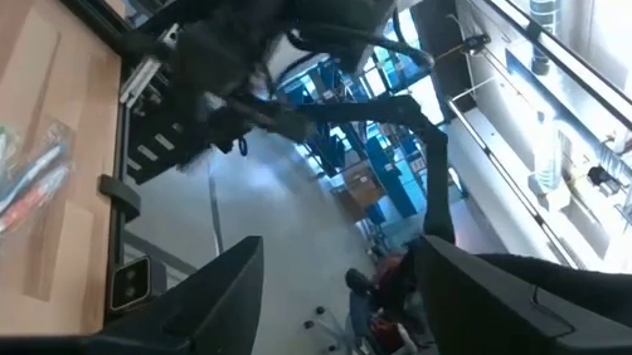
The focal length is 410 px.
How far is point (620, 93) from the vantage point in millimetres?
2225

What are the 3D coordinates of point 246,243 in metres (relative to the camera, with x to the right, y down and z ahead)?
(-0.017, 0.016, 0.097)

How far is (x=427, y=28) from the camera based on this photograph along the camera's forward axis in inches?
187.44

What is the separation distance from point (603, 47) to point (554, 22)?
0.401 m

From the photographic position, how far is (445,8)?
15.335 ft

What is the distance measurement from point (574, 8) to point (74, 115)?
377.4 cm

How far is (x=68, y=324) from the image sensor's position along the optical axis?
333 mm

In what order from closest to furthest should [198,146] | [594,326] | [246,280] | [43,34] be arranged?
[594,326]
[246,280]
[43,34]
[198,146]

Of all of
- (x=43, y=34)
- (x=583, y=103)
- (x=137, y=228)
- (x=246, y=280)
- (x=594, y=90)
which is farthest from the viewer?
(x=583, y=103)

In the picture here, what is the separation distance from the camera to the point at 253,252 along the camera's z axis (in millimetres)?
90

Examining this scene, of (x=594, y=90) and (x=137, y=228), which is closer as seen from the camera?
(x=137, y=228)

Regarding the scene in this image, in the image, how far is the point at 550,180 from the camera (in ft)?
14.208

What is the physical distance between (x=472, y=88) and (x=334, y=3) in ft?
15.940

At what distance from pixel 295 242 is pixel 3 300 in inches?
131.90

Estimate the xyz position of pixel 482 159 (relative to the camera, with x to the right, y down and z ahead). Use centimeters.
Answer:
(190.6, -20.8, 468.9)

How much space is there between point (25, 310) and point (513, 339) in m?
0.358

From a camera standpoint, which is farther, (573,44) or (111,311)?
(573,44)

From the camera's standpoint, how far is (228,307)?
0.231 ft

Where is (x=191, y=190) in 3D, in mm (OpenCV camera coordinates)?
(-759, 81, 2482)

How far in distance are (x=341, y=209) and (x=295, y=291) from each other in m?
2.274

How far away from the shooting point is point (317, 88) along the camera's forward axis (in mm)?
4863

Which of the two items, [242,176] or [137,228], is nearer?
[137,228]

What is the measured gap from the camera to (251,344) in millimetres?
89
